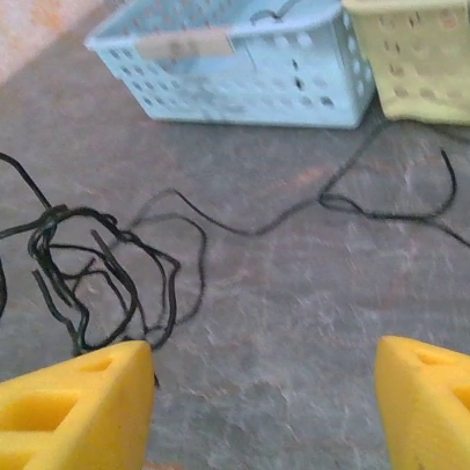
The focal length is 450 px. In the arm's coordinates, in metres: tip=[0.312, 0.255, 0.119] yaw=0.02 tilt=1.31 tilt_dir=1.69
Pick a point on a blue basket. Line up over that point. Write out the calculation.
Blue basket: at (192, 48)
Going straight down, the gripper lands: below the image
Error right in the image ≈ -0.051 m
Error up in the image ≈ 0.215 m
Image right, in the arm's axes = (cos(yaw), sin(yaw)) = (cos(0.02), sin(0.02)) = (1.000, 0.020)
Image up, in the arm's axes = (-sin(yaw), cos(yaw)) = (-0.020, 1.000)
Move = error right × image right + error up × image up = -0.051 × (1.000, 0.020) + 0.215 × (-0.020, 1.000) = (-0.055, 0.214) m
Target = tip + move = (0.312, 0.255) + (-0.055, 0.214) = (0.257, 0.469) m
Length of the move = √((-0.055)² + 0.214²) = 0.221 m
Already lined up (within 0.02 m)? 0.221 ≥ 0.02, so no
